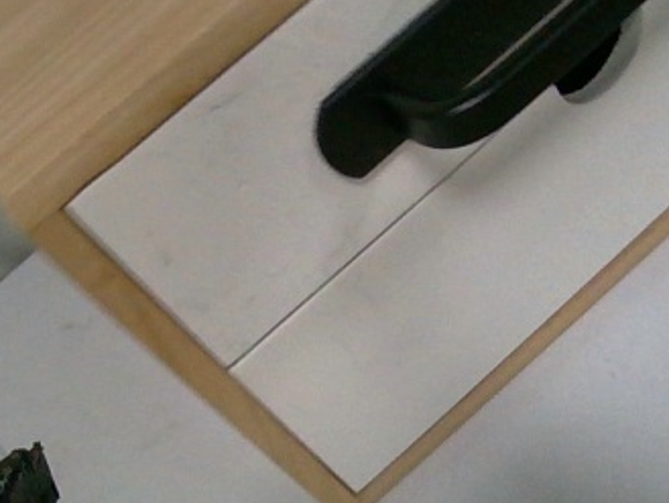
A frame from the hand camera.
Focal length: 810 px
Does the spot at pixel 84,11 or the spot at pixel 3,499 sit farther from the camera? the spot at pixel 84,11
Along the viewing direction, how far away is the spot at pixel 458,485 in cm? 32.4 cm
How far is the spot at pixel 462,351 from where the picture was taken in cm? 31.3 cm
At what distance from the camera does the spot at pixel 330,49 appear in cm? 21.4 cm
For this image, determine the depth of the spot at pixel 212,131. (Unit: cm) 20.5 cm
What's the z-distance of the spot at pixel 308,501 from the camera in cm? 34.7 cm
